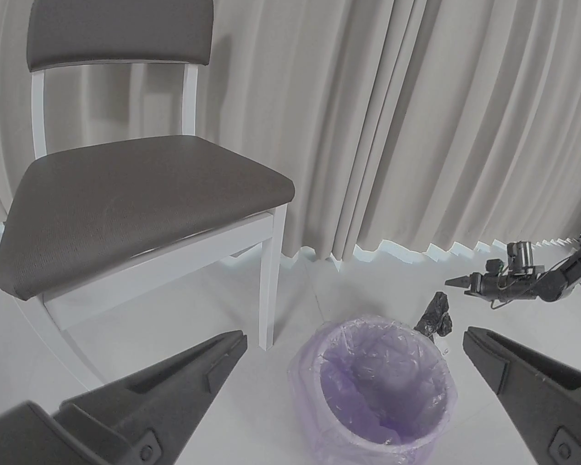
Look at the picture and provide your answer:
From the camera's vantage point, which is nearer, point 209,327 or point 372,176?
point 209,327

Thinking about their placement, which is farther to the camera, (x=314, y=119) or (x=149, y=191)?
(x=314, y=119)

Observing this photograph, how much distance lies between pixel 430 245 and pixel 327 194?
0.680 metres

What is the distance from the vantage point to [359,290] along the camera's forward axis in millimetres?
799

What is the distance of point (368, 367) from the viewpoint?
0.439 metres

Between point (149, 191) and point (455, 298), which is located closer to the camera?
point (149, 191)

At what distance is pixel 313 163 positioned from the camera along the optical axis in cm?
73.5

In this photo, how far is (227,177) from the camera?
0.331 meters

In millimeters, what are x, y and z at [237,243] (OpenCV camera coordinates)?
(-77, 17, 345)

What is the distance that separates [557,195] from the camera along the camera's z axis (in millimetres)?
985

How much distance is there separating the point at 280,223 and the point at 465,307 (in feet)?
2.734

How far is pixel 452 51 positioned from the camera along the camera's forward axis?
539 mm

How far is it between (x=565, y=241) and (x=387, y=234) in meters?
2.323

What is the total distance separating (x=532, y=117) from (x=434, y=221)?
0.718 m

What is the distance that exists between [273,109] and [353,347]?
63.4 cm

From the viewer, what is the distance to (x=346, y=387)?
333 mm

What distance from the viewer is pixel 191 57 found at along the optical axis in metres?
0.443

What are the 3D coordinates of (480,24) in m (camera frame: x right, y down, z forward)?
(0.633, -0.758, 0.469)

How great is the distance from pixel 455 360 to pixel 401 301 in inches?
10.83

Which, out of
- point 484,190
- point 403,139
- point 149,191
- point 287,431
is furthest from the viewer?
point 484,190

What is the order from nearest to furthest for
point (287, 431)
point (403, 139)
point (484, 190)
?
point (287, 431)
point (403, 139)
point (484, 190)

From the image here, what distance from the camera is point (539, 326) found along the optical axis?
61.8 centimetres

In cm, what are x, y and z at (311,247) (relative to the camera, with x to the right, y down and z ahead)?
(8.0, 5.7, 91.1)
